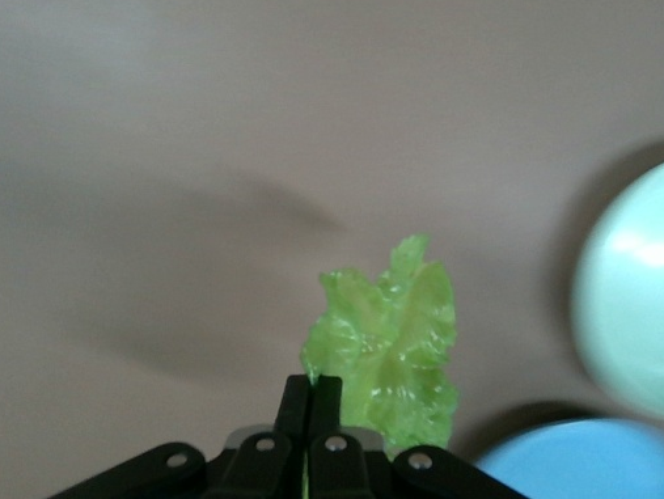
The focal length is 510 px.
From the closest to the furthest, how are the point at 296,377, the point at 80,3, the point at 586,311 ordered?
the point at 296,377
the point at 80,3
the point at 586,311

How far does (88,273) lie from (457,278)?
0.816 ft

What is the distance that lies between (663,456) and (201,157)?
0.402 meters

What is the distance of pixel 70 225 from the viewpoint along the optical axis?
33.0 cm

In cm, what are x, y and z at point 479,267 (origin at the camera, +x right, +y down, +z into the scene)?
(10.4, 1.3, 35.3)

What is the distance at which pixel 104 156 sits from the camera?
1.059 ft

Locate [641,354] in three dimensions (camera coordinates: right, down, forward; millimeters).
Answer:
(223, 76, 361)

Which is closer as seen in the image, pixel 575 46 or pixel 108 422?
pixel 575 46

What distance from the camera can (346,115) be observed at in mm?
326

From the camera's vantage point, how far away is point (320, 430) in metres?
0.131

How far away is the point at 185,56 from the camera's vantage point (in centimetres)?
31.3

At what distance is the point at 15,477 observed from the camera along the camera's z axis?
14.36 inches

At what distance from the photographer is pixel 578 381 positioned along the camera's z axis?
1.234 feet

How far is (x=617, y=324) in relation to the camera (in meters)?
0.354

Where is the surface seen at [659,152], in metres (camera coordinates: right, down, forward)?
(0.229, -0.068, 0.344)

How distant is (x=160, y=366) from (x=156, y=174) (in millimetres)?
131

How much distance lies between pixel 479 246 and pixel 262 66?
0.188 meters

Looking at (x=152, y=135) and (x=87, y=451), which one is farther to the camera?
(x=87, y=451)

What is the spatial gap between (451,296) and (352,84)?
0.641ft

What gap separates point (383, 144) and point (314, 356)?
199mm

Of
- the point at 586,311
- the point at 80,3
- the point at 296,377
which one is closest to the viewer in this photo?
the point at 296,377

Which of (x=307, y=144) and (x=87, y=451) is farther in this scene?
(x=87, y=451)

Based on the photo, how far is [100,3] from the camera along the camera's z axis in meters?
0.303
